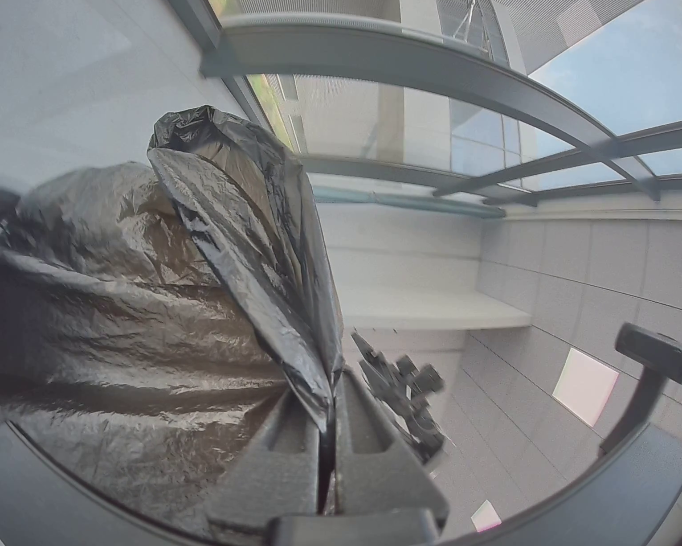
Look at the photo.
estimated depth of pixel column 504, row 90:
0.49 m
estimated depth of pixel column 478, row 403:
2.34 m
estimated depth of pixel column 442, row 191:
2.00 m
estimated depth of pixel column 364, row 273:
2.37 m
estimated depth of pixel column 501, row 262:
2.04 m
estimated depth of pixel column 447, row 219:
2.30 m
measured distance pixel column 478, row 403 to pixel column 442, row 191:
2.38 m
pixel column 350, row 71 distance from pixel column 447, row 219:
2.11 m
